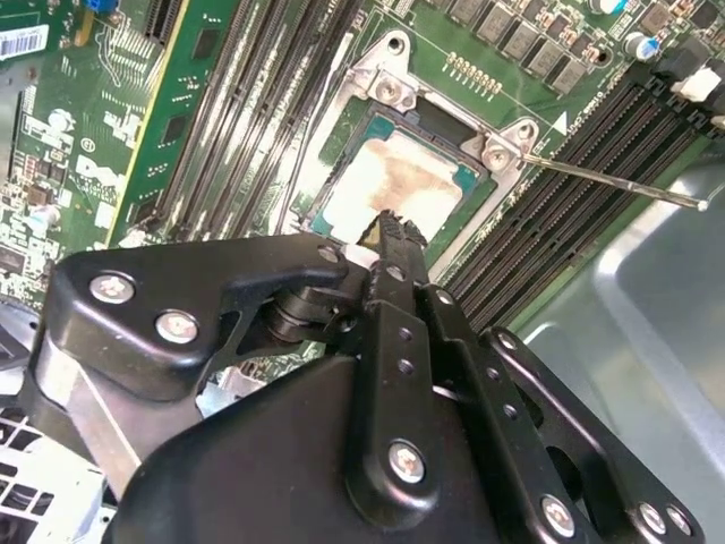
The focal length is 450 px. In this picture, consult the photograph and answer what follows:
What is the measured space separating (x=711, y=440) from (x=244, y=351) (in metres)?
0.132

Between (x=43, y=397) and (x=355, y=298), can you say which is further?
(x=355, y=298)

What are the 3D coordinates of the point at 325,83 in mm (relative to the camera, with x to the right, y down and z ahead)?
(-12, -64, 154)

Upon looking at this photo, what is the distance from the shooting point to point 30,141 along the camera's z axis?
0.168m

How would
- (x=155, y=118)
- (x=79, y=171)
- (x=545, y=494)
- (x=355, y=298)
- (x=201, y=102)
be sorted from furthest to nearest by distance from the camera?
(x=79, y=171)
(x=201, y=102)
(x=155, y=118)
(x=355, y=298)
(x=545, y=494)

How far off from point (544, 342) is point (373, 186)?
10.6 cm

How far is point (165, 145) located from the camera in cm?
14.9

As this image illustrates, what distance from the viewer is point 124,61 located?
0.152 meters

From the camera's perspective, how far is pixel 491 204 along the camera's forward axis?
0.586 feet

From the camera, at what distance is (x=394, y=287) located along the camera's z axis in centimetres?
11.7

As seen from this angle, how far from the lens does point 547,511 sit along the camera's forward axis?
0.065m

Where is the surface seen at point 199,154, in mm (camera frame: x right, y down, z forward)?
(-60, -43, 167)

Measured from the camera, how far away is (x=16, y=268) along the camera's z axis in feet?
0.662

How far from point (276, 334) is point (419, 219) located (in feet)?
0.283

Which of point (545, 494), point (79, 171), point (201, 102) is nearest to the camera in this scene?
point (545, 494)

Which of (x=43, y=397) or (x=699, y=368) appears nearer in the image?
(x=43, y=397)

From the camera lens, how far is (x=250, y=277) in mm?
91

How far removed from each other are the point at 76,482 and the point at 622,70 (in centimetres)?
30.6

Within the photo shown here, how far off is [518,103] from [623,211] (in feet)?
0.215

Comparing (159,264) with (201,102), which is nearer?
(159,264)

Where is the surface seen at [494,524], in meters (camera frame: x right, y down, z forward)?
(0.020, 0.039, 0.068)

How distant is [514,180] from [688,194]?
66 mm

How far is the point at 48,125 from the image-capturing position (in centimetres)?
16.5
